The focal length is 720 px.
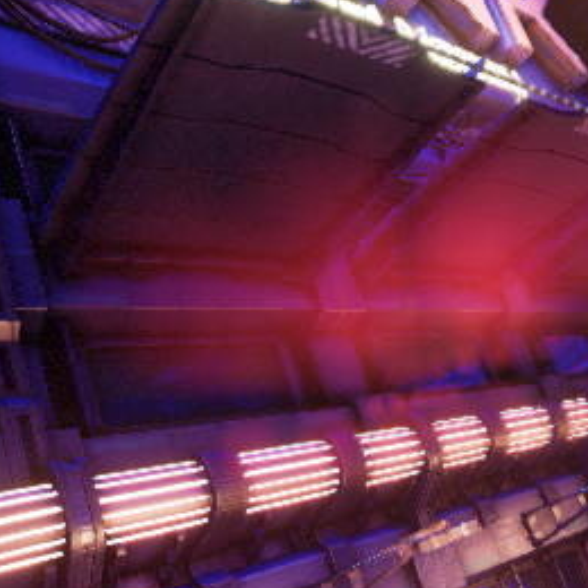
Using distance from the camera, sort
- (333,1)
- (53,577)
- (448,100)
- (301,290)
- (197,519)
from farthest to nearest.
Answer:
(333,1) → (301,290) → (448,100) → (197,519) → (53,577)

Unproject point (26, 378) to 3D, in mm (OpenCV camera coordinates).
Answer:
(-2828, 997, 8548)

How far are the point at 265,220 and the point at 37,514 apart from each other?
5.07m

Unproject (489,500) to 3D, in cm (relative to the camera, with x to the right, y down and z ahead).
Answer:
(329, 348, 1141)

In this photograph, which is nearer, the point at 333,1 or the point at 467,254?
the point at 467,254

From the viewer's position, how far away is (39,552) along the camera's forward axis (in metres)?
7.09

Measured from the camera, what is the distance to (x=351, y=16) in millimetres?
7613

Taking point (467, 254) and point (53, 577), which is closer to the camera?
point (53, 577)

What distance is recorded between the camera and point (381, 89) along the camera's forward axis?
28.7 feet

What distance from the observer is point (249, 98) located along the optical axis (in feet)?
27.5

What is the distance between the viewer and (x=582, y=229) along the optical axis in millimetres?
14362

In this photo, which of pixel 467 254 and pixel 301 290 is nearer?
pixel 301 290

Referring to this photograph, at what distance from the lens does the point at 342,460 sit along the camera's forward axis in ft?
30.1

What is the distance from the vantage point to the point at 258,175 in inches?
381

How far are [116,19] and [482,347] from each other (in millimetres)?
8573

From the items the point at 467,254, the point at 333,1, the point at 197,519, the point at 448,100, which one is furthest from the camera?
the point at 333,1

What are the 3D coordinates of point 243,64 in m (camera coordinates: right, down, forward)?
(-0.42, -2.26, 7.88)

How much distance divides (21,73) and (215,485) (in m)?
6.38

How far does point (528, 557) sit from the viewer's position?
38.7 ft

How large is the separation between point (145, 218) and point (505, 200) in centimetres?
598

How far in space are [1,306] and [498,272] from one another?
372 inches

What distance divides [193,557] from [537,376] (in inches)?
361

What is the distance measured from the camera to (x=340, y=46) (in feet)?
26.0
